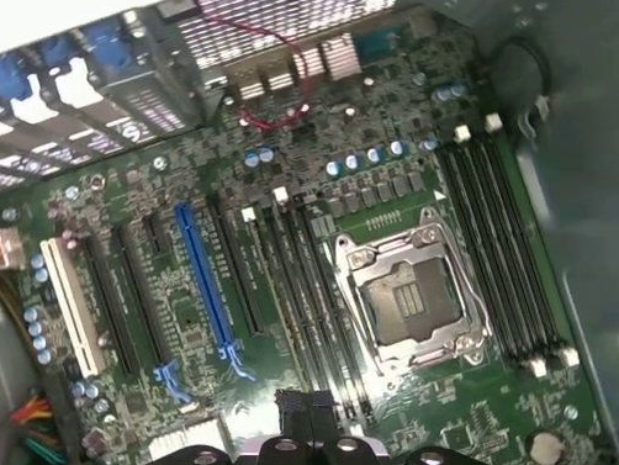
Input: Taking 200 millimeters as the threshold, is the point at (601, 275) beyond it from the camera?
Output: Yep.
Input: depth of the point at (433, 21)
A rough figure will do.
Output: 288 millimeters.
Input: Tell me how far into the scene the point at (369, 199) sits, measured from the camera. A rough figure will do.
Output: 301 millimeters.
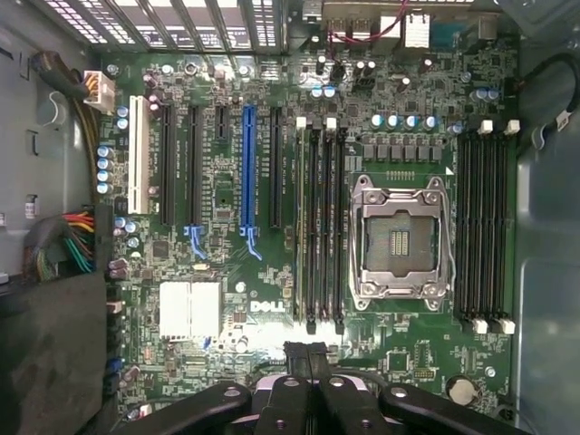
Input: Taking 510 millimeters as the threshold, is the point at (413, 203) beyond it from the camera?
Output: Nope.
Input: depth of the point at (78, 329)
A rough figure will do.
Output: 218 millimeters.
Input: Tell me how far into the scene the point at (359, 353) sits, measured from the camera. A rough figure will do.
Output: 277 millimeters.
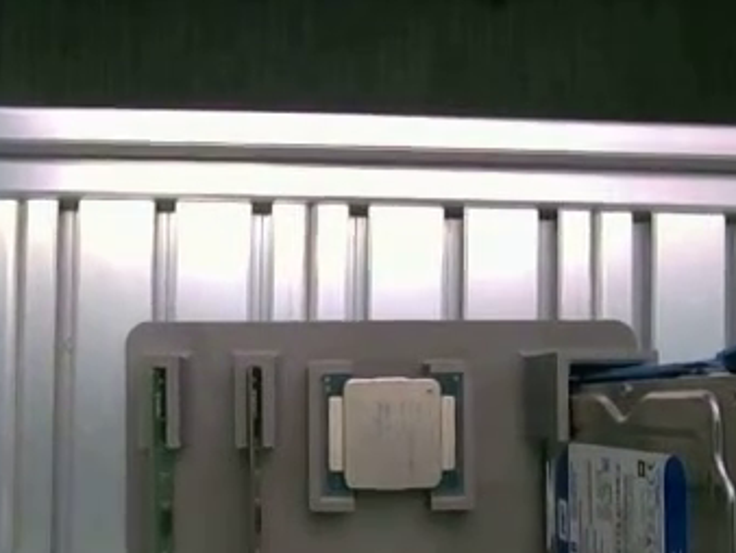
Input: Taking 700 millimeters as the threshold, is the point at (514, 220) beyond it from the camera?
Output: Nope.
Input: depth of the point at (116, 353)
A rough figure will do.
Output: 340 millimeters.
Input: Tell me how far into the scene the point at (647, 521) sits, measured from the camera. A rough figure will do.
Output: 254 millimeters.
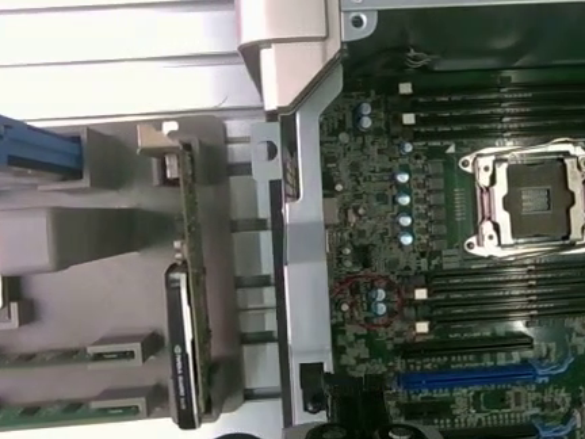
Input: Taking 200 millimeters as the threshold, is the point at (144, 103) beyond it from the camera?
Output: Yep.
Input: depth of the point at (10, 94)
A rough figure will do.
Output: 388 millimeters.
Input: Tell me how far into the scene the point at (374, 115) sits, measured from the camera. A rough figure will do.
Output: 356 millimeters.
